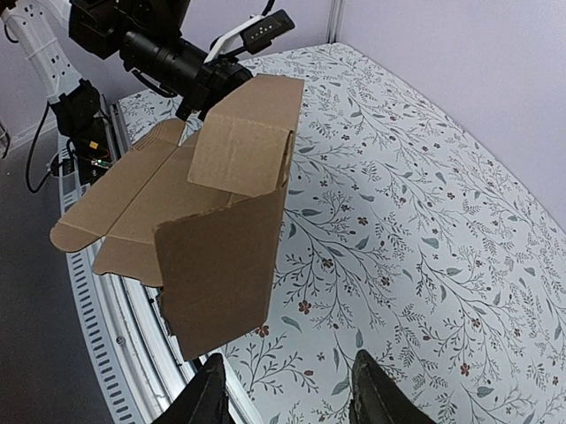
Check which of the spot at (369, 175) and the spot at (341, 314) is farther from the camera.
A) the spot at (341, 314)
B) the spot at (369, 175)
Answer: B
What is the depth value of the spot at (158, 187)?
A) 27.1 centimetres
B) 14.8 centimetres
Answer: A
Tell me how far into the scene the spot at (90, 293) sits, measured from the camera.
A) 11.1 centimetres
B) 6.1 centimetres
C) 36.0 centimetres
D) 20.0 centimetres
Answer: C
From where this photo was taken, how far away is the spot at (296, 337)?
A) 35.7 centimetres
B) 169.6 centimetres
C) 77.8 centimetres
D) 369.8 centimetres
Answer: A
